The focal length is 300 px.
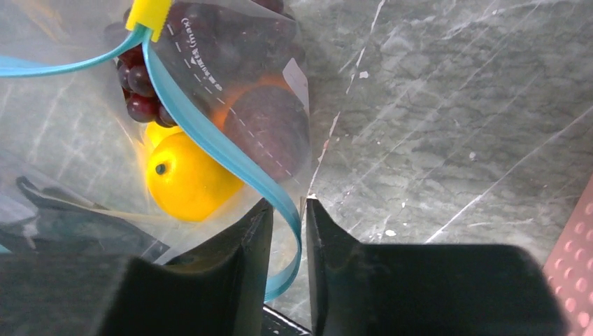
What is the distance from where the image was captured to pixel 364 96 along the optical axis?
0.266 metres

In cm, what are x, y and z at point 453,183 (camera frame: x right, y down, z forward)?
(12.6, 1.4, 25.2)

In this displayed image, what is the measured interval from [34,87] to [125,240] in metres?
0.241

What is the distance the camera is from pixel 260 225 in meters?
0.105

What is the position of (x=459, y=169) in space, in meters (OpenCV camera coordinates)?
(0.130, 0.003, 0.249)

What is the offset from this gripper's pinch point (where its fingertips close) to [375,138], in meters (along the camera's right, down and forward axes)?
(0.070, -0.043, 0.118)

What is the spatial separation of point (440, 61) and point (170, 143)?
21.4 cm

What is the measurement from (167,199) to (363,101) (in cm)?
17.7

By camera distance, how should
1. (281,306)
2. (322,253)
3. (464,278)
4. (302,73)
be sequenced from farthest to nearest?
(281,306) → (302,73) → (322,253) → (464,278)

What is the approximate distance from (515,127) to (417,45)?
100 millimetres

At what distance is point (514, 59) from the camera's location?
8.96 inches

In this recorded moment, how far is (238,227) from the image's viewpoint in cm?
10.2

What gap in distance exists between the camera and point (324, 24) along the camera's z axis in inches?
10.59

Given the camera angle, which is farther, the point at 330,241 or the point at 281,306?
the point at 281,306

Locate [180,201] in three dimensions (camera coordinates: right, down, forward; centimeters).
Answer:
(-7.7, 2.2, 19.3)

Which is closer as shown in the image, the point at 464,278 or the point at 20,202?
the point at 464,278

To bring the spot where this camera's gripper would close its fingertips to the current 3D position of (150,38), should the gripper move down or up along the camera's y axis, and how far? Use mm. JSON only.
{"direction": "up", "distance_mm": 53}

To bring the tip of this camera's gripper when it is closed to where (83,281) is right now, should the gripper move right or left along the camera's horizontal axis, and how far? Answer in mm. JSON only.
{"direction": "left", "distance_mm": 17}

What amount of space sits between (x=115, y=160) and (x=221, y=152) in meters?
0.335

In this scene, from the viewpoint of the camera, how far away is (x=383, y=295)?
0.100ft

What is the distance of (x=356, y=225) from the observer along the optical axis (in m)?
0.283

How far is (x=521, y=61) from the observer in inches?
8.91

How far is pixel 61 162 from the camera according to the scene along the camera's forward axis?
0.400 meters

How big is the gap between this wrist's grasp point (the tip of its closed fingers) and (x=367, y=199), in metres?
0.143

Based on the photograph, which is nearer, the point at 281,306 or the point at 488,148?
the point at 488,148

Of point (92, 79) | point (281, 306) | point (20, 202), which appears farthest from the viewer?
point (20, 202)

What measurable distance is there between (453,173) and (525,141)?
56 millimetres
